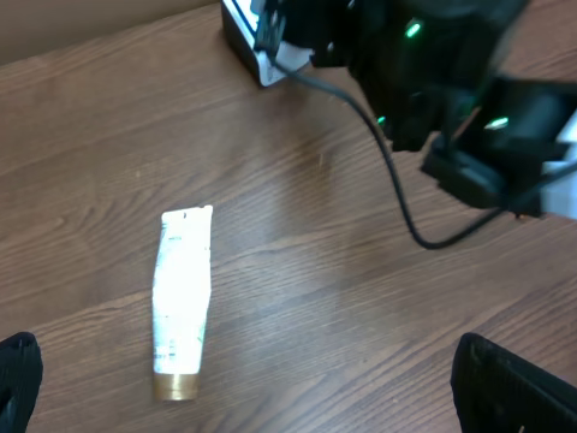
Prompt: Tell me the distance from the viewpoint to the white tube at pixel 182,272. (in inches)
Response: 17.6 inches

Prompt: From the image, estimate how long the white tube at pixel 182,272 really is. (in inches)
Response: 8.4 inches

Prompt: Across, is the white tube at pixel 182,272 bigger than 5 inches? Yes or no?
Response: no

